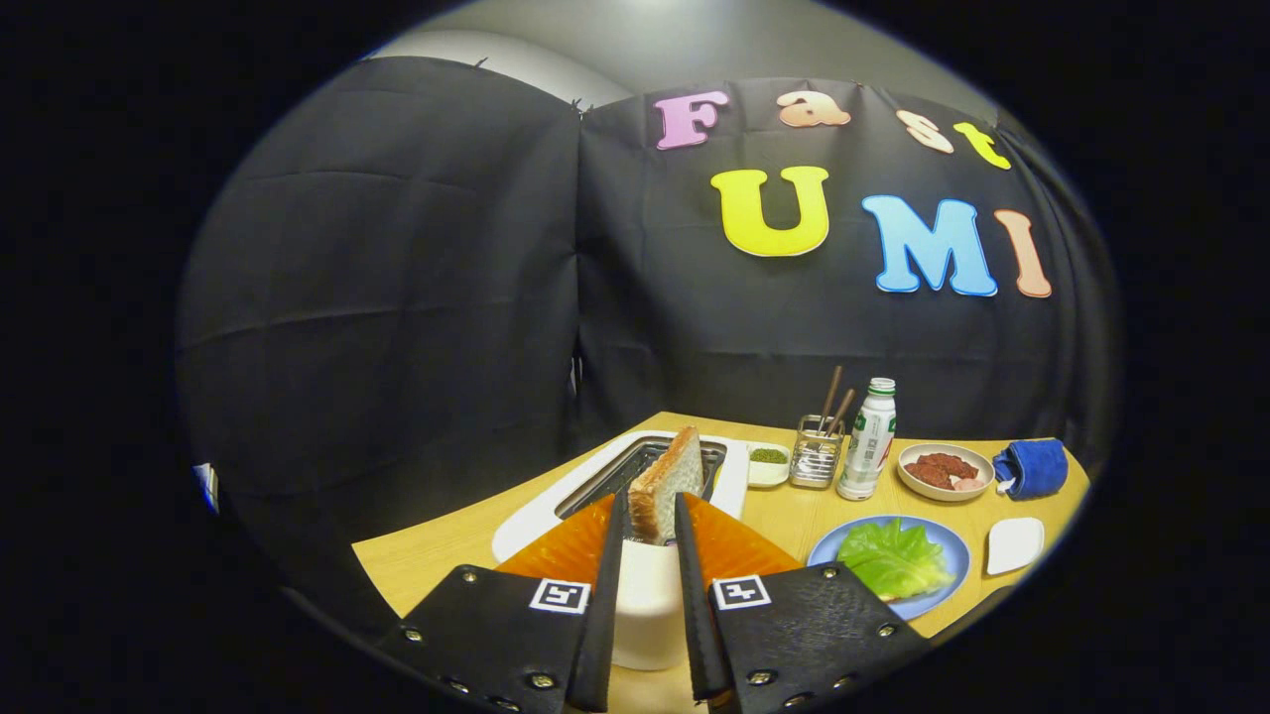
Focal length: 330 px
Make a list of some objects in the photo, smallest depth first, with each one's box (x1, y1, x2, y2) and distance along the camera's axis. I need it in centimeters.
1. white bottle: [836, 378, 896, 501], 34.3 cm
2. metal wire basket: [790, 415, 845, 489], 43.0 cm
3. small white dish: [747, 442, 791, 488], 46.7 cm
4. colorful foam letter: [710, 166, 829, 257], 74.0 cm

